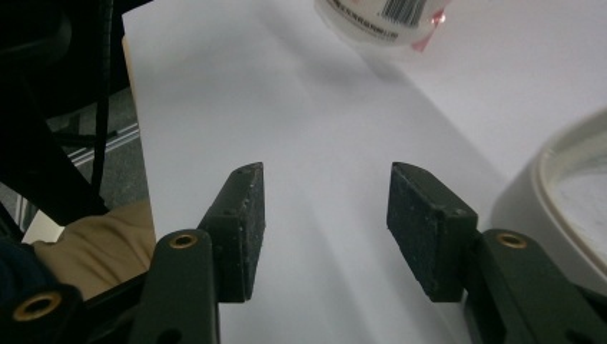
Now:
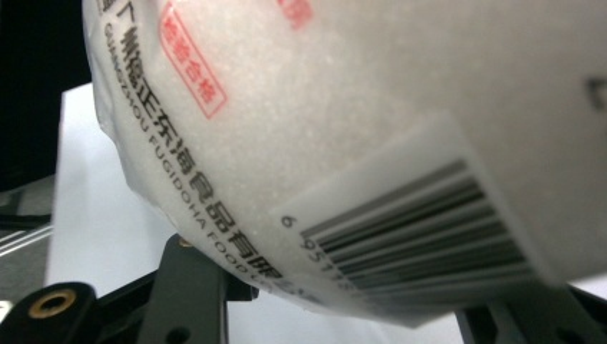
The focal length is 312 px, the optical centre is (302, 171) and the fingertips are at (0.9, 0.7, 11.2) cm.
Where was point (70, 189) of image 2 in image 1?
[147, 95]
